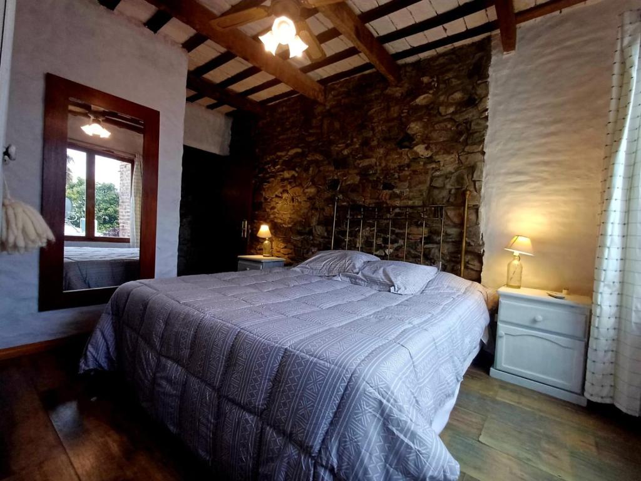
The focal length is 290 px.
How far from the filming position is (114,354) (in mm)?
1805

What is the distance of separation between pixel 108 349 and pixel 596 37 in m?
4.02

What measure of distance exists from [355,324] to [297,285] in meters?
0.87

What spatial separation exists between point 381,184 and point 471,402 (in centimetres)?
212

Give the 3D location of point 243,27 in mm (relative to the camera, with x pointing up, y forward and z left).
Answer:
(1952, 2648, 708)

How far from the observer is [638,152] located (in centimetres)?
165

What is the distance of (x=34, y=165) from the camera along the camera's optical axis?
223 cm

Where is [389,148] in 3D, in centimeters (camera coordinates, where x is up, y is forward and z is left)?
(99, 309, -74)

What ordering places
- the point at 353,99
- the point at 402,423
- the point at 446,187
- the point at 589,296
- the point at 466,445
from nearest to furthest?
the point at 402,423 < the point at 466,445 < the point at 589,296 < the point at 446,187 < the point at 353,99

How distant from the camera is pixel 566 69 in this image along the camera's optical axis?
225 centimetres

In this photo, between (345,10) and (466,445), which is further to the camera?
(345,10)

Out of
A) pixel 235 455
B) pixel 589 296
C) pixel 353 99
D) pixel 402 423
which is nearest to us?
pixel 402 423

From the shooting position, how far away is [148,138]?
2.83 metres

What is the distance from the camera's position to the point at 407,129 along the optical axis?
2.97 metres

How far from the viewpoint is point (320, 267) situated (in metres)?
2.64

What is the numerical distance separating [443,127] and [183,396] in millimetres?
2903

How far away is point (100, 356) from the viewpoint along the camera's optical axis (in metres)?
1.80

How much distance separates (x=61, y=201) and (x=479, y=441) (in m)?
3.32

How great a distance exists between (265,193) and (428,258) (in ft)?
8.13

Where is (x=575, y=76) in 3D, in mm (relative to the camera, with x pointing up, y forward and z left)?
(1258, 2215, -1954)

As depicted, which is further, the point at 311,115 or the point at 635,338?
the point at 311,115

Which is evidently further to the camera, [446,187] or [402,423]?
[446,187]

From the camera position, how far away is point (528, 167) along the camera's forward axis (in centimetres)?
239
